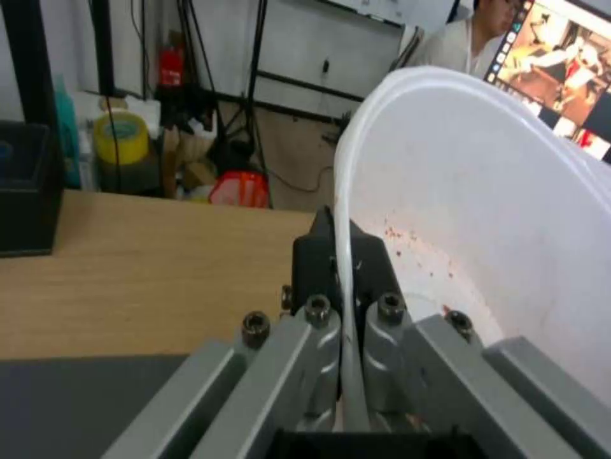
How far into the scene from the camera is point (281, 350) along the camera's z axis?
0.082 metres

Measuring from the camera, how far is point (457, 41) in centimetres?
168.8

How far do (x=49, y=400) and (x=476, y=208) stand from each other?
427 mm

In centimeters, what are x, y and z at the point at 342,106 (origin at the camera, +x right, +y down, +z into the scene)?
(37.6, -92.1, 302.5)

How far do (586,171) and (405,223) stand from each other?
0.115m

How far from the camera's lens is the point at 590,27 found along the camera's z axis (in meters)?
0.963

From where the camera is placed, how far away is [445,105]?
0.192 meters

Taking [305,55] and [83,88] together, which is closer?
[83,88]

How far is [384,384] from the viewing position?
0.096 meters

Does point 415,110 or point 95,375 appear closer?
point 415,110

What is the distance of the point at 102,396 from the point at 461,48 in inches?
77.07

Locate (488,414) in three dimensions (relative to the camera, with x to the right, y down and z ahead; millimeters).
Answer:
(38, 28, 63)

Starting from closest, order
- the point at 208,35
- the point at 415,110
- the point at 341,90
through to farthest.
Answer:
the point at 415,110
the point at 208,35
the point at 341,90

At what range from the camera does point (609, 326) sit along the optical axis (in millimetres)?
190

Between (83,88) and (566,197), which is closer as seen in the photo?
(566,197)

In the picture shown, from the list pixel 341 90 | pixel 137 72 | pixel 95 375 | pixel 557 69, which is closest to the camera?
pixel 95 375

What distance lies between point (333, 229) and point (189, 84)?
101.05 inches

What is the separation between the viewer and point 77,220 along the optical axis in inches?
18.67

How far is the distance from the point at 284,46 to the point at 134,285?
8.499ft

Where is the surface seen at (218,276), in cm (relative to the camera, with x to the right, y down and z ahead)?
(-14.1, 5.5, 50.9)

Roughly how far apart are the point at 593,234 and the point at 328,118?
2985 mm

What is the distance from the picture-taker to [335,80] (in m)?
2.961

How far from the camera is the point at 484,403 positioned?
2.55 inches
